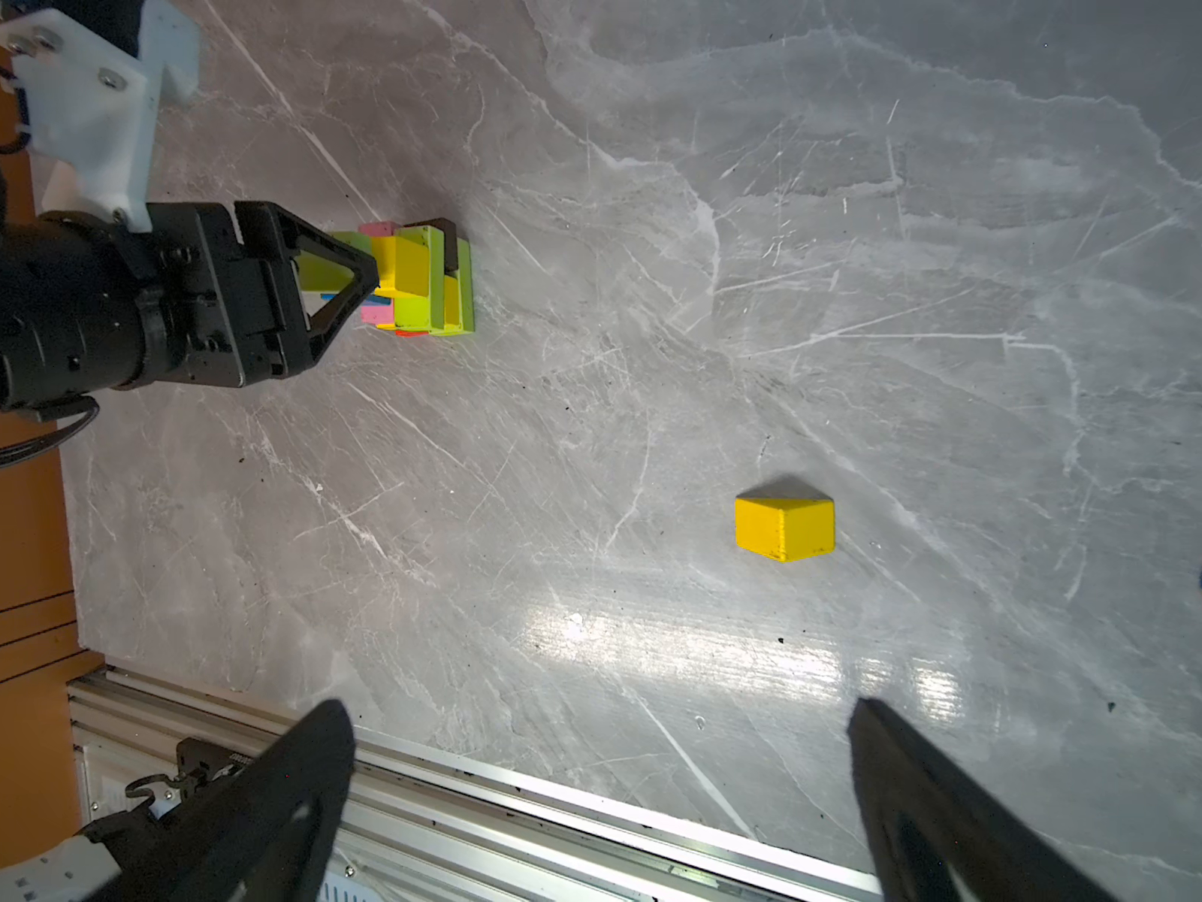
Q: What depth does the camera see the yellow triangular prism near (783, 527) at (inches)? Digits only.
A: 10.9
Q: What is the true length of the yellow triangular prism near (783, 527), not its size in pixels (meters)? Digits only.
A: 0.055
